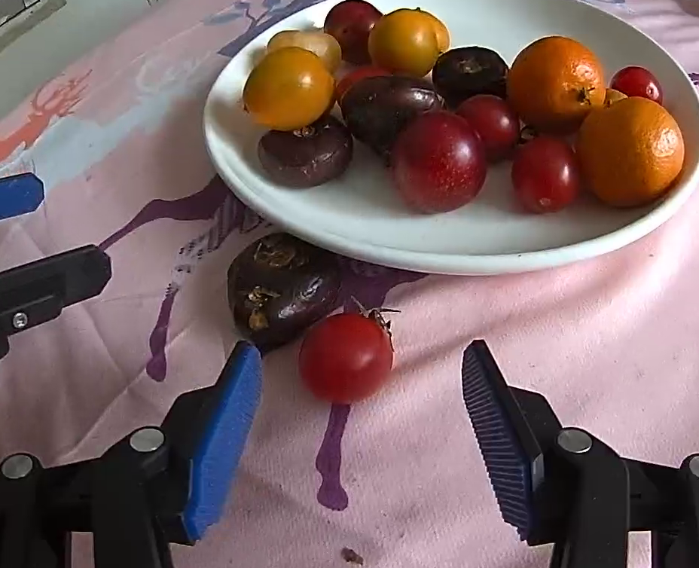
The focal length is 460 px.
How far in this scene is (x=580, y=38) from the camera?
9.40 inches

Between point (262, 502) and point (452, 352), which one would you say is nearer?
point (262, 502)

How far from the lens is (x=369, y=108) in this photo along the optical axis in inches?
7.29

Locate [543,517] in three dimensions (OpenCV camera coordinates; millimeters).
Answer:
(33, 42, 68)

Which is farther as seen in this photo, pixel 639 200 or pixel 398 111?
pixel 398 111

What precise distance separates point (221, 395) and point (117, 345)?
10.9 centimetres

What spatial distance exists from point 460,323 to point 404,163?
6.4 centimetres

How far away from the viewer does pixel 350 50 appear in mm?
251

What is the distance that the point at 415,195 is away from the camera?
0.578 ft

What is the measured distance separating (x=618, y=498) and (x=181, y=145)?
0.904ft

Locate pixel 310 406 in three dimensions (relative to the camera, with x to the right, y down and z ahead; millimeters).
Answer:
(-13, 42, 154)

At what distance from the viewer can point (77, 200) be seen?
247mm

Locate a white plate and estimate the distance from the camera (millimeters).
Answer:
[511,22], 263 millimeters

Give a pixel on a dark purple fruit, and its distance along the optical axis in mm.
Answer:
(283, 288), 160 mm

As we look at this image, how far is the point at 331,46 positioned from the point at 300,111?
8.1 centimetres

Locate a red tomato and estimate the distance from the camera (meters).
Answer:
[347,355], 0.141 meters

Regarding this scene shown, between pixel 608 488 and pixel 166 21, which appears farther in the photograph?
pixel 166 21

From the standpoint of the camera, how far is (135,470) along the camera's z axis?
0.072 m

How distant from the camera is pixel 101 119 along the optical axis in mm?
299

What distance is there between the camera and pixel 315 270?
16.4 centimetres
